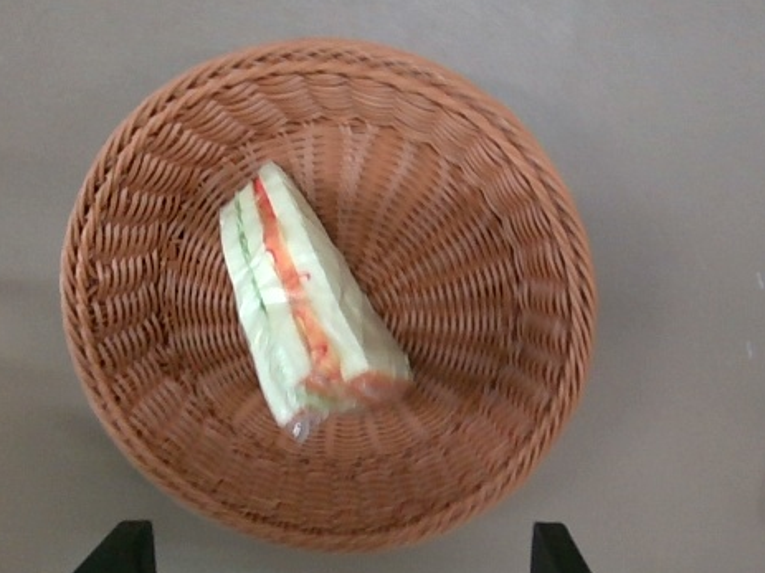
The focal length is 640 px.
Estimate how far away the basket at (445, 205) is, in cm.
34.8
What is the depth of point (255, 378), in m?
0.40
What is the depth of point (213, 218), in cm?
37.5
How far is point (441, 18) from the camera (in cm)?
34.7
